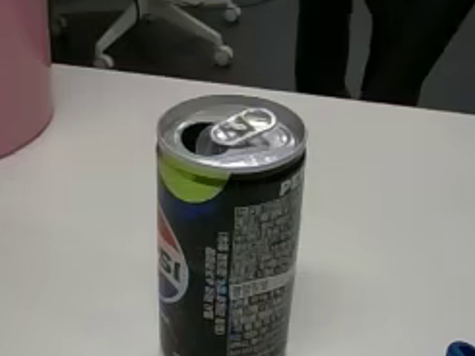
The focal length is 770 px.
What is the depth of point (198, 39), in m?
2.75
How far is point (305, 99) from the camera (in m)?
0.51
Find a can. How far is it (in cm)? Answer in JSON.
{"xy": [229, 242], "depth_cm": 26.1}
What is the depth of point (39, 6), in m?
0.45
